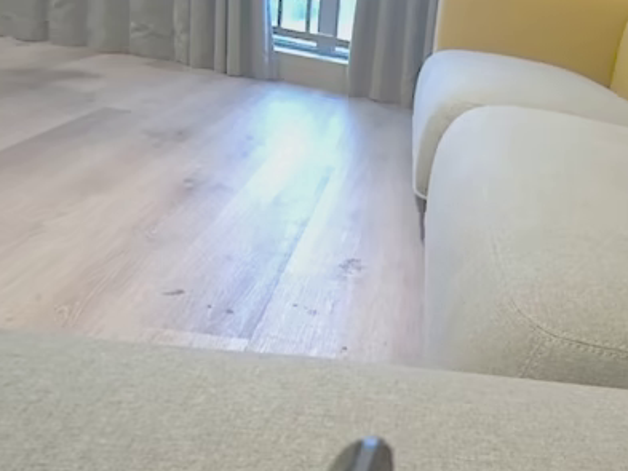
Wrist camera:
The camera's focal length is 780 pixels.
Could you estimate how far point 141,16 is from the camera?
371.0cm
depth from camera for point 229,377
37.3cm
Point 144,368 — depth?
38.1cm
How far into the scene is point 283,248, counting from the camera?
167.8cm
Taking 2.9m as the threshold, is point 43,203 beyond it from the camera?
No
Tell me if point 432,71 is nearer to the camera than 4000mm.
Yes
